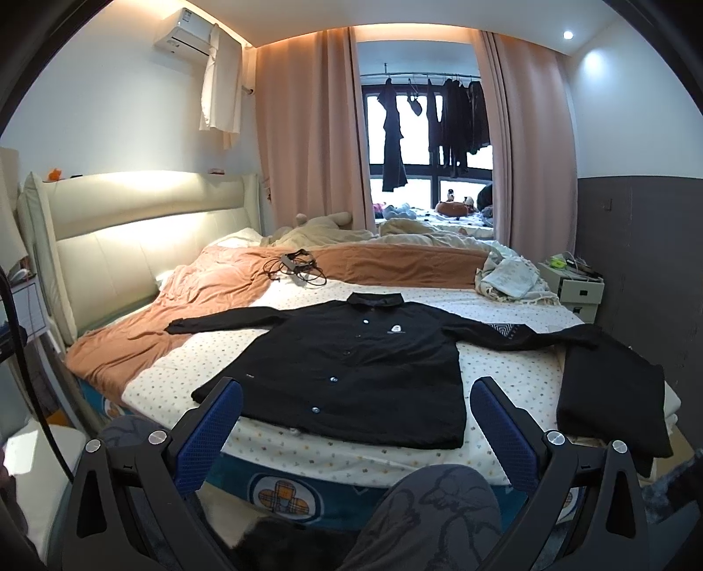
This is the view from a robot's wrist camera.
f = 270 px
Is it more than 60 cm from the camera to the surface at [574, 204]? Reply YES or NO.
YES

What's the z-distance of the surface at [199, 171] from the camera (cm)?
148.2 cm

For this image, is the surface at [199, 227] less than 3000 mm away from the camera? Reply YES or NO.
YES

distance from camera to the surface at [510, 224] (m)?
1.670 m

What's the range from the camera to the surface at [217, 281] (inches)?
43.1 in

